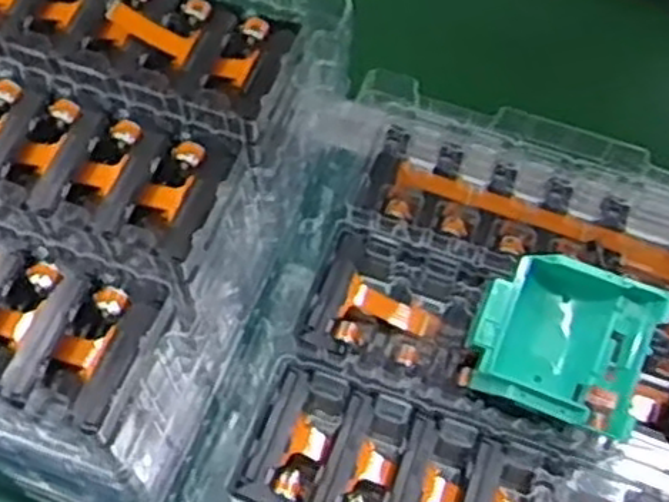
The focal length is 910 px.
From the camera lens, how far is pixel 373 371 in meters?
0.467

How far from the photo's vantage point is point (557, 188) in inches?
21.05

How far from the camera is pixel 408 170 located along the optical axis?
1.785 feet

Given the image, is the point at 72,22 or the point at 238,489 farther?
the point at 72,22

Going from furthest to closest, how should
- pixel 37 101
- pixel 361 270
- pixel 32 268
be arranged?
pixel 361 270, pixel 37 101, pixel 32 268

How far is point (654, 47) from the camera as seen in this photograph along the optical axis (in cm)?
74.9

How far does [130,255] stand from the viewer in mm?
408

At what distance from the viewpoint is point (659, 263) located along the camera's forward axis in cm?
51.7

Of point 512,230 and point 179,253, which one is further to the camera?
point 512,230

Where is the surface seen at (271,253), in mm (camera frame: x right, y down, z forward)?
(-33, 1, 482)

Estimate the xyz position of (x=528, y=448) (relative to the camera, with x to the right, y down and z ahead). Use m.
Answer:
(0.094, 0.096, 0.448)

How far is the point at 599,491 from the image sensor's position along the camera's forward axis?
1.458 feet

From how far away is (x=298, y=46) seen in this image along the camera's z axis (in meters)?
0.476

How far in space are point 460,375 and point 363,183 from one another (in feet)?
0.401

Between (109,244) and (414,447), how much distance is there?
6.75 inches

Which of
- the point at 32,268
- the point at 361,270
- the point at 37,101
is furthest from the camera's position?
the point at 361,270

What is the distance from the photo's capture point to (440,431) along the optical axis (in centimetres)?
44.3

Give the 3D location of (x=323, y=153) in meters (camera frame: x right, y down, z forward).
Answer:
(-0.006, -0.055, 0.510)

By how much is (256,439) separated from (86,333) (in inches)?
3.74

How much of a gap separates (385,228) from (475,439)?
129mm

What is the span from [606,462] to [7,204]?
30.9 cm

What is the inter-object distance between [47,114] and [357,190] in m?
0.173
